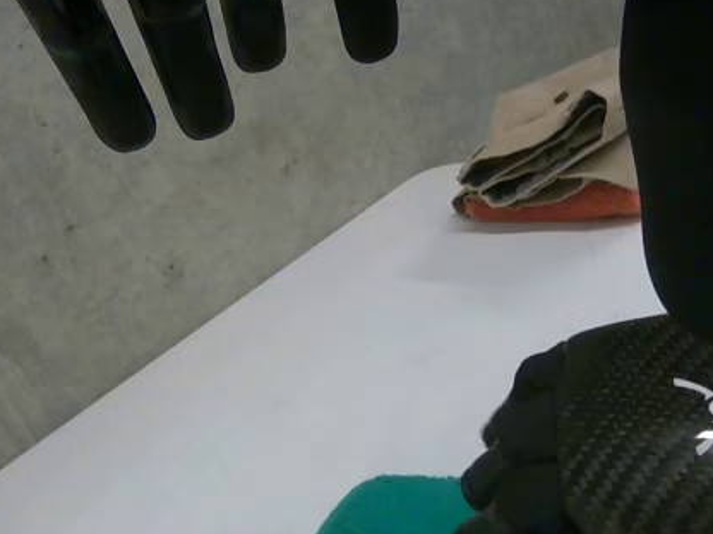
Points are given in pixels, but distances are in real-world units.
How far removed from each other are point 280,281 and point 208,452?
1.051 ft

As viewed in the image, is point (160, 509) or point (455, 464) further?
point (160, 509)

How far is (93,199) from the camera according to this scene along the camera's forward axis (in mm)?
696

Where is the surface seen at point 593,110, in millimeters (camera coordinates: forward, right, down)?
(532, 190, -126)

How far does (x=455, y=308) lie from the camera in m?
0.565

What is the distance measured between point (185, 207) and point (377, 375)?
360 mm

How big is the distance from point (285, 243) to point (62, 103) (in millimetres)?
308

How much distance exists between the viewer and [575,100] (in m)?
0.543

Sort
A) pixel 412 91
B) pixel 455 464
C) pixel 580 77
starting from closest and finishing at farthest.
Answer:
pixel 455 464 < pixel 580 77 < pixel 412 91

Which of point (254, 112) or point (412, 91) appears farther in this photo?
point (412, 91)

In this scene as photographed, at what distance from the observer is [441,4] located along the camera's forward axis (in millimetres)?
1055

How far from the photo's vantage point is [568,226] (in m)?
0.624

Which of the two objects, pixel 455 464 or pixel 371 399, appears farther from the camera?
pixel 371 399

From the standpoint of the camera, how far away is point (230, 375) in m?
0.620

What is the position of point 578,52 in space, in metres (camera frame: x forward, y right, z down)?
(1.341, 0.448, -0.435)

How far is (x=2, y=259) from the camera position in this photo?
0.640m

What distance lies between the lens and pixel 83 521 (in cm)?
49.2

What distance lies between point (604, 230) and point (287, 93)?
450mm

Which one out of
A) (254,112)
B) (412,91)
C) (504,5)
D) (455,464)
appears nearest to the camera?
(455,464)

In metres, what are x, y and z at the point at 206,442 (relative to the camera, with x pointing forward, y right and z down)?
(0.526, -0.116, 0.136)

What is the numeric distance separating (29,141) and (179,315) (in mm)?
240

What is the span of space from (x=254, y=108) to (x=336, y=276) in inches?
9.57

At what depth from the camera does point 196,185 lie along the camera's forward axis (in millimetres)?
774
